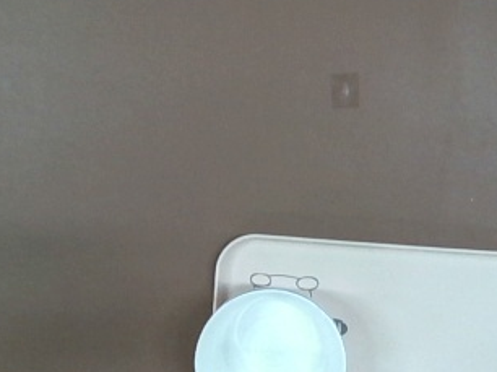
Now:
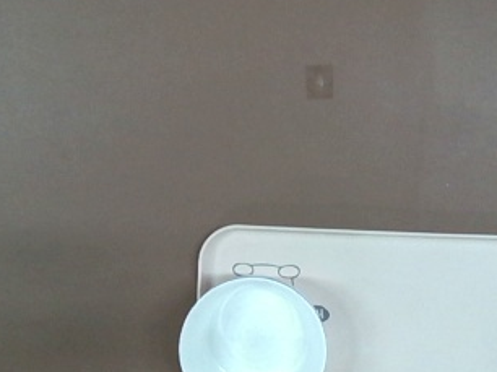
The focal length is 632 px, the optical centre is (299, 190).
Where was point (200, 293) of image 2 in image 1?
[217, 303]
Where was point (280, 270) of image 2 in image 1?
[298, 282]
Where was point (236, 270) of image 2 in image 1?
[253, 280]
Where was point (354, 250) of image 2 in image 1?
[375, 264]
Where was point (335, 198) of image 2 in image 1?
[357, 210]
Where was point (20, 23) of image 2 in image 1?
[40, 21]
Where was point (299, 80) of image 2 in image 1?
[324, 88]
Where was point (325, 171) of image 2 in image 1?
[348, 182]
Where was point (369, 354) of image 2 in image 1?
[387, 370]
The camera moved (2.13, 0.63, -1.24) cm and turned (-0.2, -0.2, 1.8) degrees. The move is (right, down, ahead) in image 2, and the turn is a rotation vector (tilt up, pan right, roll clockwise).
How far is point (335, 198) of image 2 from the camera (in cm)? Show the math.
Match in image 1: (357, 210)
Lens distortion: small
Corrected for the turn = (357, 210) rotated by (0.2, 0.2, -1.8) degrees = (360, 206)
Parallax in x = 360 - 335 = 25 px
Pixels from centre = 360 - 299 = 61 px
Depth = (focal length * move right - pixels from centre * move ahead) / parallax = (632 * 2.13 - 61 * (-1.24)) / 25 = (1346.16 - (-75.64)) / 25 = 1421.8 / 25 = 56.9 cm
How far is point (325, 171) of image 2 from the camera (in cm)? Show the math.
Match in image 1: (348, 182)
Lens distortion: small
Corrected for the turn = (348, 182) rotated by (0.2, 0.2, -1.8) degrees = (350, 178)
Parallax in x = 350 - 325 = 25 px
Pixels from centre = 350 - 299 = 51 px
Depth = (focal length * move right - pixels from centre * move ahead) / parallax = (632 * 2.13 - 51 * (-1.24)) / 25 = (1346.16 - (-63.24)) / 25 = 1409.4 / 25 = 56.4 cm
